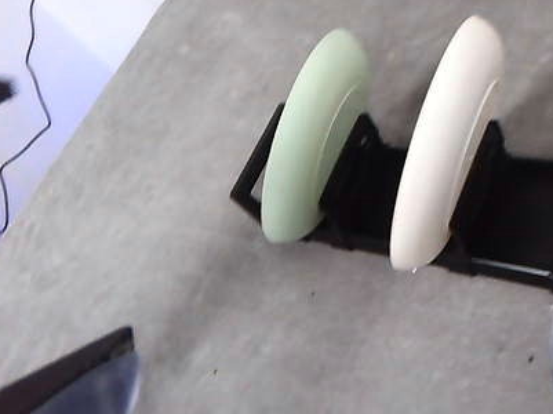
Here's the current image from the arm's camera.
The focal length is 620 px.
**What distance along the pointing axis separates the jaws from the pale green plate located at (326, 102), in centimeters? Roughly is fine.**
37 centimeters or so.

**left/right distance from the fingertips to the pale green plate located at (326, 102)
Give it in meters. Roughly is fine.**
Best guess: 0.02 meters to the left.

